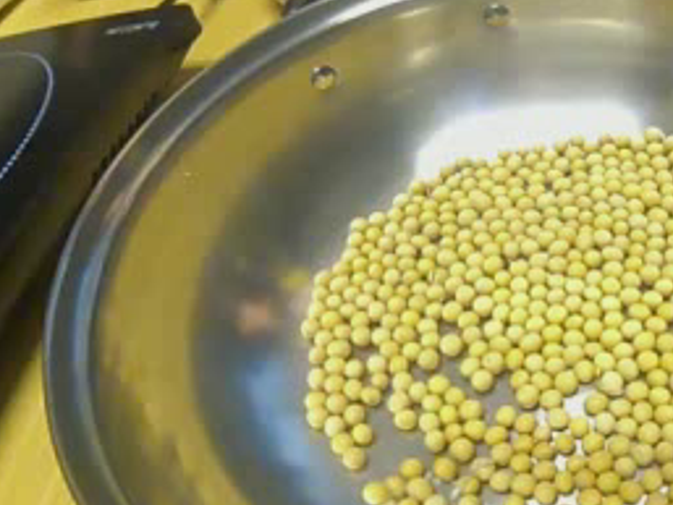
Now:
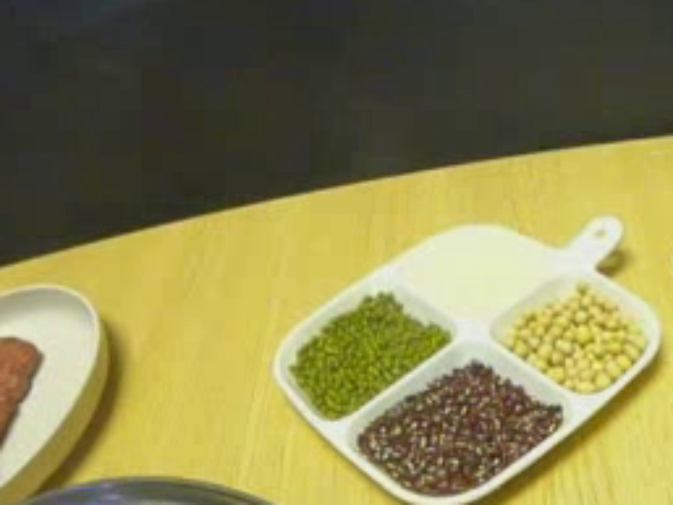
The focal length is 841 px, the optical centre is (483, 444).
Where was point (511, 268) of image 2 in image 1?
out of view
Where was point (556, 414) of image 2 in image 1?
out of view
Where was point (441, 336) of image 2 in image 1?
out of view
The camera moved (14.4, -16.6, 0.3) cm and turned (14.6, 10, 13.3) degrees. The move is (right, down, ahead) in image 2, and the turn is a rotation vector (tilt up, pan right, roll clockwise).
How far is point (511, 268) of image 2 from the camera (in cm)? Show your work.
Same point in image 1: out of view, so can't triangulate
Depth ~ 44.0 cm
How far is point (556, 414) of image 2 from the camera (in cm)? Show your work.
Same point in image 1: out of view, so can't triangulate
Depth ~ 36.1 cm
